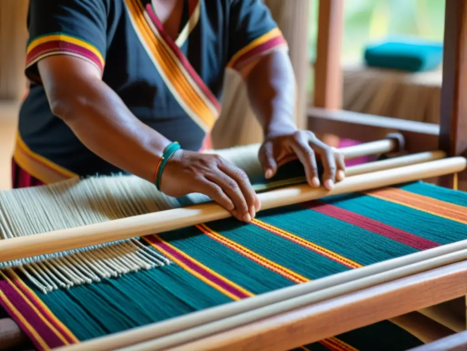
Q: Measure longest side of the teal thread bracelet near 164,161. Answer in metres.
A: About 0.07 meters
